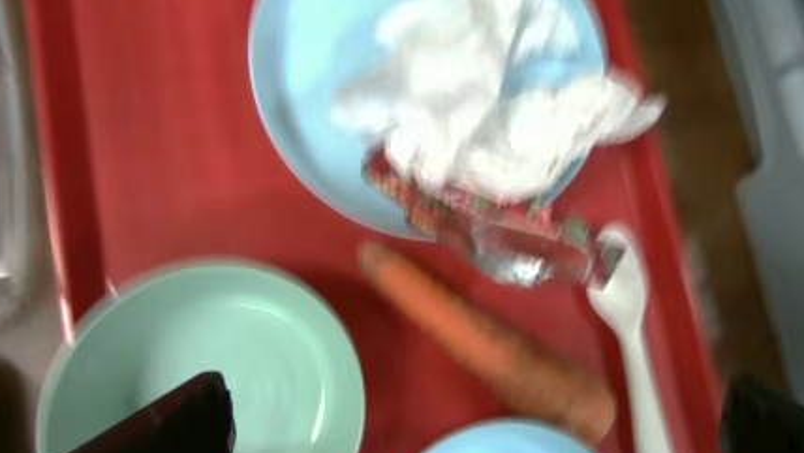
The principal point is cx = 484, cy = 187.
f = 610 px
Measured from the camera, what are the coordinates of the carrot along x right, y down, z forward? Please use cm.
[2.8, 9.1, 28.4]

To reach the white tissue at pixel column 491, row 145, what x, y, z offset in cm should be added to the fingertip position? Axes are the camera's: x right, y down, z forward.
[0.6, -5.4, 20.4]

